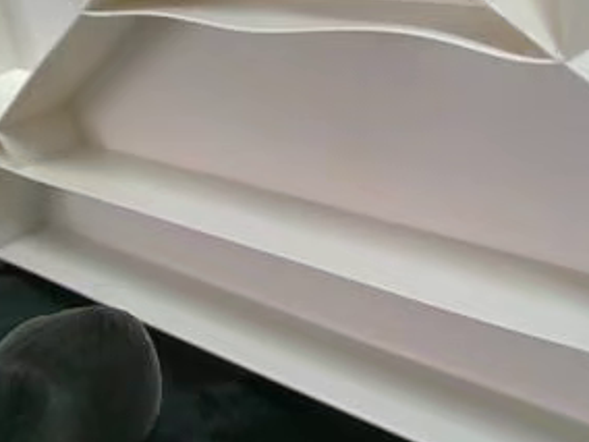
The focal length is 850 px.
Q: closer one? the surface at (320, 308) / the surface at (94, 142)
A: The surface at (320, 308).
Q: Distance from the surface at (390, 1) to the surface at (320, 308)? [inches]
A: Around 5.4 in.
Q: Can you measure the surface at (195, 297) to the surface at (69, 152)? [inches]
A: Around 3.5 in.
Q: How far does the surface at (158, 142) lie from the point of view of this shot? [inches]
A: Around 14.3 in.
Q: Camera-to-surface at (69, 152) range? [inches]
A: Around 15.6 in.
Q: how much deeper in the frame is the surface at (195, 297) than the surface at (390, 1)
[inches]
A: Around 5.4 in.
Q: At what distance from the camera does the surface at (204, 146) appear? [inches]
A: Around 13.5 in.
